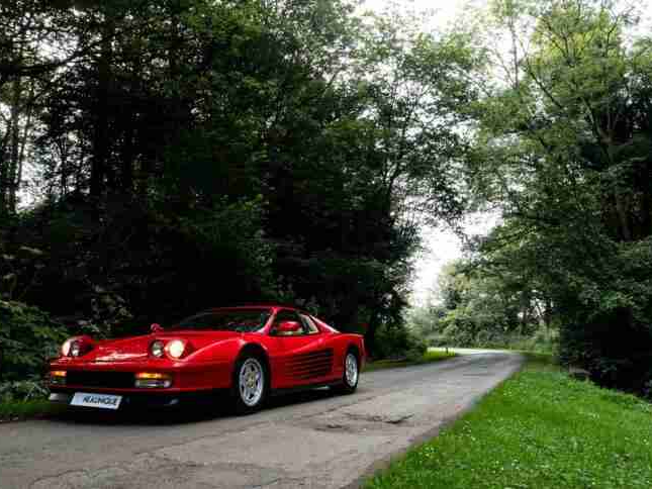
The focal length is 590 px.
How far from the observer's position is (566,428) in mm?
7250

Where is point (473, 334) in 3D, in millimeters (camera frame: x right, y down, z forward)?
(16024, 9824, 64590)

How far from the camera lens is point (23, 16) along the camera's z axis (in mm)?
11057

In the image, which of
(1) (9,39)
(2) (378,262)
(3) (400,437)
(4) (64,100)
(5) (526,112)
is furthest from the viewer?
(5) (526,112)

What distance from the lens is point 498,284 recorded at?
103 feet

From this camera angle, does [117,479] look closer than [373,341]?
Yes

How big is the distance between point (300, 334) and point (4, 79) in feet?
28.5

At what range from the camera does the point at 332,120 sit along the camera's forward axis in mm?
23378

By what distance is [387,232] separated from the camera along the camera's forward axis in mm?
23399

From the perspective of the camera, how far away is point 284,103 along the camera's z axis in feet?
63.0

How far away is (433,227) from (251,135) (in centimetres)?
1449

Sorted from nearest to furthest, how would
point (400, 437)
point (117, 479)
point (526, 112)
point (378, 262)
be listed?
point (117, 479)
point (400, 437)
point (378, 262)
point (526, 112)

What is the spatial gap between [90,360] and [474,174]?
2258 centimetres

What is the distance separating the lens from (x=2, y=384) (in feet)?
25.0

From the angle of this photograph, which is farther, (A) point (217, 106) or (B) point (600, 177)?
(B) point (600, 177)

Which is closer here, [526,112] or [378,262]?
[378,262]

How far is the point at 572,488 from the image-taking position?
4.22 m

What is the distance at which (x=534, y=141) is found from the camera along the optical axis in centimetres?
2598

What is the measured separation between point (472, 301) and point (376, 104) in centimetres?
3825

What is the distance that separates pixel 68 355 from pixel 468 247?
23.7m

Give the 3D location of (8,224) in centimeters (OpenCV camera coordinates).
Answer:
(-568, -35, 1057)

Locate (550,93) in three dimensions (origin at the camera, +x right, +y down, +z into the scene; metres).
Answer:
(10.26, -6.91, 27.22)

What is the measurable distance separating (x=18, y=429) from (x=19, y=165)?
1692cm
